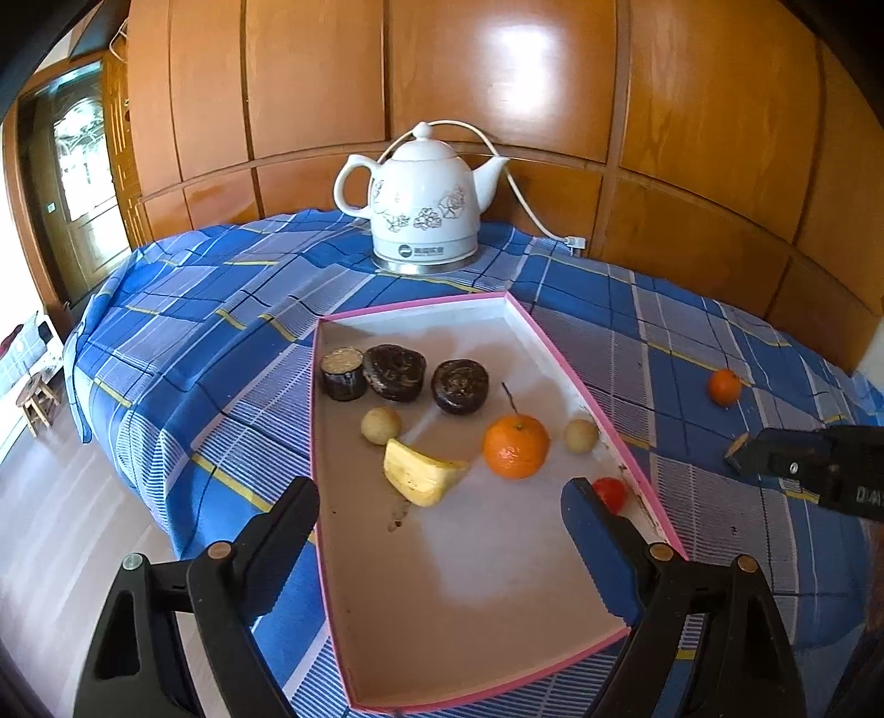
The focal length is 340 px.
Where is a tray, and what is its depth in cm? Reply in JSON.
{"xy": [474, 599], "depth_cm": 15.5}
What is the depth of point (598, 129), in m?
0.367
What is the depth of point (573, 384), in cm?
23.9
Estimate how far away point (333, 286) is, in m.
0.396
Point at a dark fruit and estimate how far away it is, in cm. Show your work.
Position in the image: (458, 385)
Edges: (431, 386), (488, 386)
Span in the image = 488 − 431 = 57 px
Actual span ≈ 4.1 cm
Distance = focal length × actual span ÷ span in the image = 340 × 4.1 ÷ 57 = 24.5 cm
